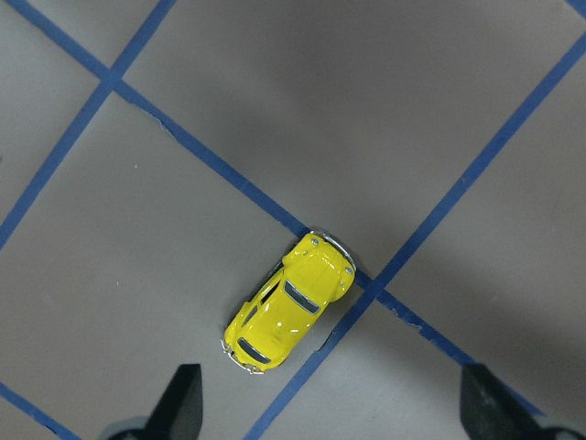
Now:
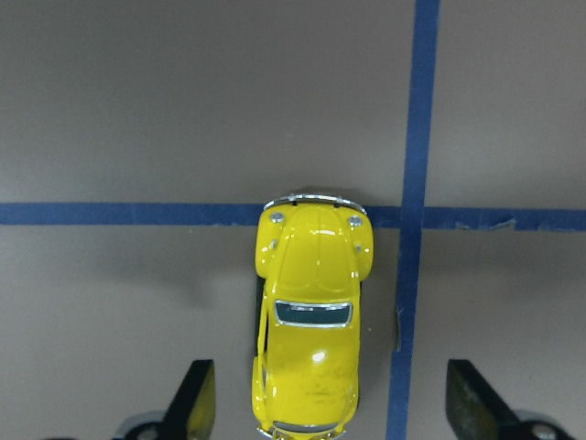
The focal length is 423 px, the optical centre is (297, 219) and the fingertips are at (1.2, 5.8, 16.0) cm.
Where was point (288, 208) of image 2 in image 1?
[322, 241]
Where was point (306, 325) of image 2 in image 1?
[295, 301]
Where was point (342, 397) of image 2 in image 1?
[285, 348]
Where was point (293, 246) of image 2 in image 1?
[312, 261]
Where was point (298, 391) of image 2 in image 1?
[267, 329]
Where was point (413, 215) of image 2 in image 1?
[375, 289]
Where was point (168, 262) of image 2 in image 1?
[241, 223]
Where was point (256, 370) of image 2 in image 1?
[246, 309]
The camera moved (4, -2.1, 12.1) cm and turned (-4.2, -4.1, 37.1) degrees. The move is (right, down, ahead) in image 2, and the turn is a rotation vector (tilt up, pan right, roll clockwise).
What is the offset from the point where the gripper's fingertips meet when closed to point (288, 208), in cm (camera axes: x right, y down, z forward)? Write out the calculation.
Same point in image 1: (322, 241)
Lens distortion: small
Corrected for the turn = (322, 241) rotated by (4.2, 4.1, -37.1) degrees = (349, 183)
Disparity in x = 349 - 288 = 61 px
Pixels from centre = 349 - 297 = 52 px
Depth = (focal length * move right - pixels from centre * move ahead) / disparity = (423 * 4 - 52 * 12.1) / 61 = (1692 - 629.2) / 61 = 1062.8 / 61 = 17.4 cm
Right of the camera = (x - centre x) * depth / focal length = (288 - 297) * 17.4 / 423 = -0.4 cm
Down from the camera = (y - centre y) * depth / focal length = (208 - 219) * 17.4 / 423 = -0.5 cm
Offset = (right, down, depth) - fingertips = (-0.4, -0.5, 17.4) - (1.2, 5.8, 16.0) = (-1.6, -6.3, 1.4) cm
Would closing now pinch that exact spot? no
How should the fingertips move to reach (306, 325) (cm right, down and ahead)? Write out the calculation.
Same point in image 1: (295, 301)
Lens distortion: small
Corrected for the turn = (295, 301) rotated by (4.2, 4.1, -37.1) degrees = (363, 247)
Disparity in y = 247 - 325 = -78 px
Pixels from centre = 247 - 219 = 28 px
Depth = (focal length * move down - pixels from centre * move ahead) / disparity = (423 * (-2.1) - 28 * 12.1) / (-78) = (-888.3 - 338.8) / (-78) = -1227.1 / (-78) = 15.7 cm
Right of the camera = (x - centre x) * depth / focal length = (306 - 297) * 15.7 / 423 = 0.3 cm
Down from the camera = (y - centre y) * depth / focal length = (325 - 219) * 15.7 / 423 = 3.9 cm
Offset = (right, down, depth) - fingertips = (0.3, 3.9, 15.7) - (1.2, 5.8, 16.0) = (-0.9, -1.9, -0.3) cm
Would closing now pinch that exact spot? no
